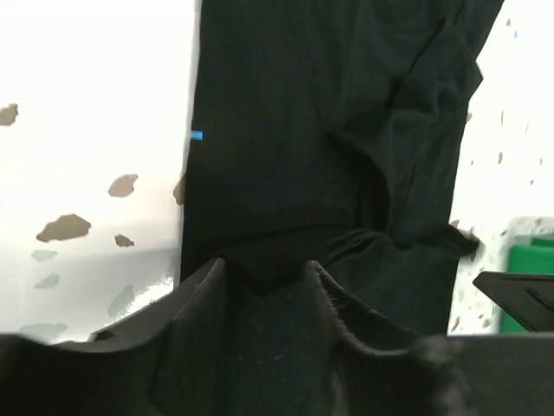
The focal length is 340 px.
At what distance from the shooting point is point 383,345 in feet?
0.208

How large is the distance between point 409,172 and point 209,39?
177 millimetres

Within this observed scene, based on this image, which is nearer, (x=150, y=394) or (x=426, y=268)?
(x=150, y=394)

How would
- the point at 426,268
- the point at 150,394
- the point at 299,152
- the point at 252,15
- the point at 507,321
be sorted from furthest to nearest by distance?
the point at 507,321 > the point at 426,268 > the point at 299,152 > the point at 252,15 > the point at 150,394

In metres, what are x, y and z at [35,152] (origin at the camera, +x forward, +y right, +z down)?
(0.131, -0.098, -0.023)

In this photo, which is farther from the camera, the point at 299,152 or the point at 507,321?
the point at 507,321

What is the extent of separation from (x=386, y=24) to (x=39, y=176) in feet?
0.745

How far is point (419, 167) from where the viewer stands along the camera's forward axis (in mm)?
273

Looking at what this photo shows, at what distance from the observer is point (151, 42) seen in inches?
5.98

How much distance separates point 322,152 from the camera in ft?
0.693

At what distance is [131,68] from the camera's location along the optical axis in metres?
0.148

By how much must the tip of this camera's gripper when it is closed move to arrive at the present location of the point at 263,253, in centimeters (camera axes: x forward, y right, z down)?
(3.3, -0.2, -0.2)

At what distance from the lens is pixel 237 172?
180 millimetres

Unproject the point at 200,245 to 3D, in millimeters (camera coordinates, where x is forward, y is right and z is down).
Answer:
(174, -42, 18)

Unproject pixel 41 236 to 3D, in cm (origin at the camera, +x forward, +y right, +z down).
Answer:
(13.6, -9.8, 1.0)

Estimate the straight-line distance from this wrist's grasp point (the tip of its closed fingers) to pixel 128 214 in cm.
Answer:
6.7

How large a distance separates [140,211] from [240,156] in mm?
57

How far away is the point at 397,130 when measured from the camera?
0.231m

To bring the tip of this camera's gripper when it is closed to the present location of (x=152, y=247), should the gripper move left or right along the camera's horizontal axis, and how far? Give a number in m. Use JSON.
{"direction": "left", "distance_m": 0.055}

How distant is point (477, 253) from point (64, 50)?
0.402 meters

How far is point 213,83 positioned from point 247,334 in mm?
136

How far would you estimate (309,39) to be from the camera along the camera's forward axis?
0.196 meters

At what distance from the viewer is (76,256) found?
144mm

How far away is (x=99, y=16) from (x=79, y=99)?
0.036 m

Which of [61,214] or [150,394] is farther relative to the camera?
[61,214]

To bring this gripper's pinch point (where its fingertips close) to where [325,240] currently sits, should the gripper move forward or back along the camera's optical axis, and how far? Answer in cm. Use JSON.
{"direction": "forward", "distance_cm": 5.0}

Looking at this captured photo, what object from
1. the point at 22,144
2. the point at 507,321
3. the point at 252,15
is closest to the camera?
the point at 22,144
